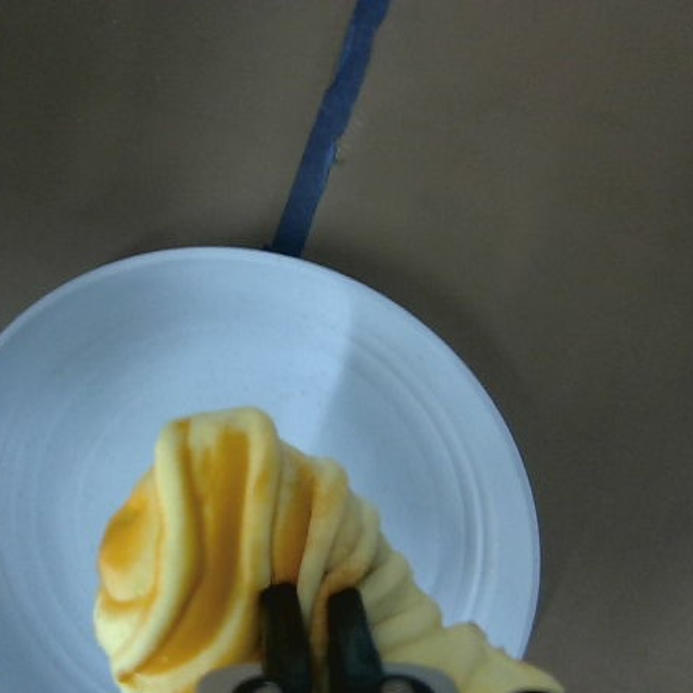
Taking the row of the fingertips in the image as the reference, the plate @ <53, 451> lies above it.
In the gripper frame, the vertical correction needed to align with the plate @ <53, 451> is 21 millimetres up.
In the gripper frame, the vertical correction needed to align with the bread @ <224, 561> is 21 millimetres up.
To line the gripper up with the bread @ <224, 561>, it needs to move 19 millimetres to the left.
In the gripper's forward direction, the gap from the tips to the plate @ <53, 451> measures 97 millimetres.
